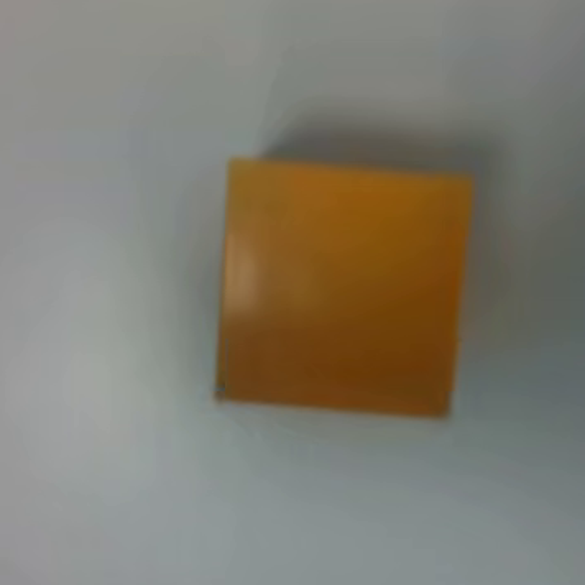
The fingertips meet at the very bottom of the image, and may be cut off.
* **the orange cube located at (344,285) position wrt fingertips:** left: 0.00 m, up: 0.02 m, forward: 0.05 m
